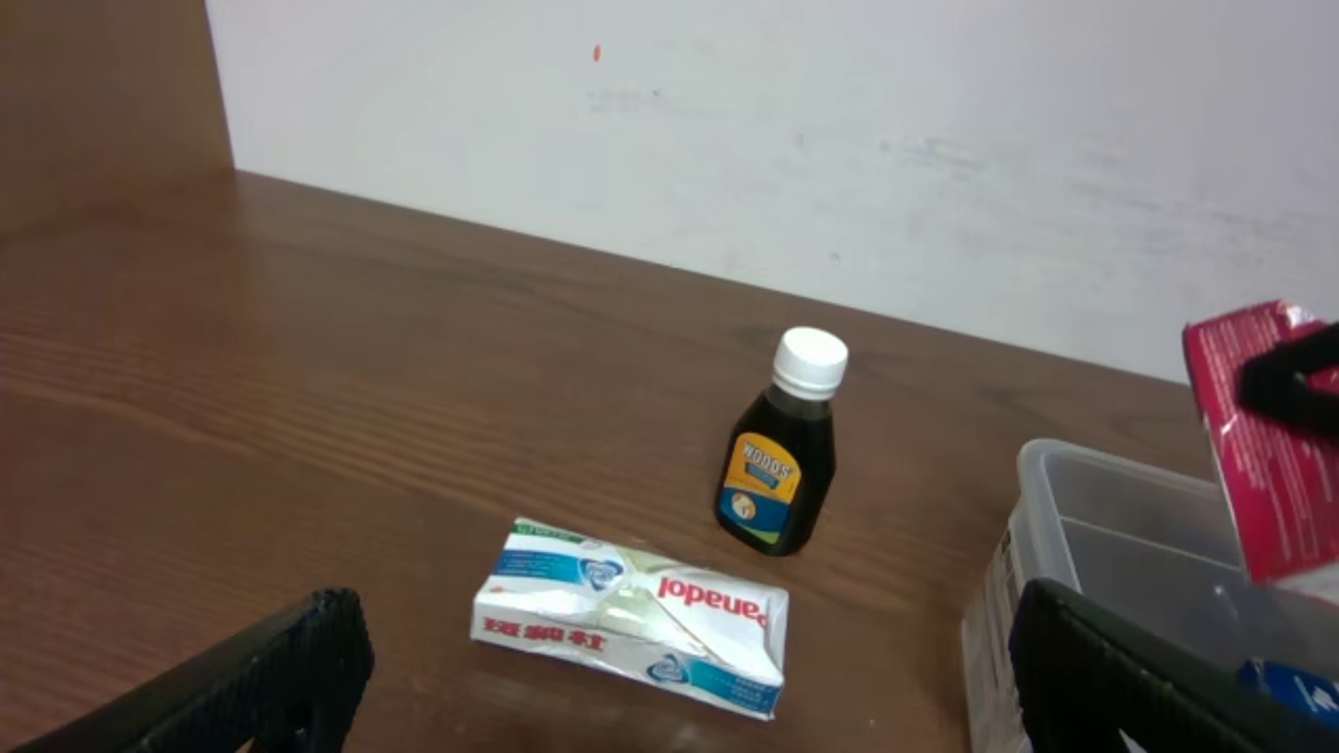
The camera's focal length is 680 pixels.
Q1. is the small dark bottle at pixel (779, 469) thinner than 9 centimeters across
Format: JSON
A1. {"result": true}

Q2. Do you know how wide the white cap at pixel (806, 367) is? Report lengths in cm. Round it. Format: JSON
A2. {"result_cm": 3}

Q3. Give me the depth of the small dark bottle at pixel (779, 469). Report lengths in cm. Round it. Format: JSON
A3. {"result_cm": 31}

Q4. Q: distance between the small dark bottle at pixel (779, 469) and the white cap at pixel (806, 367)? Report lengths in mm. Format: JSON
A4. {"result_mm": 54}

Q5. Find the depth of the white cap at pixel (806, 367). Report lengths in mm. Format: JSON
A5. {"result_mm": 290}

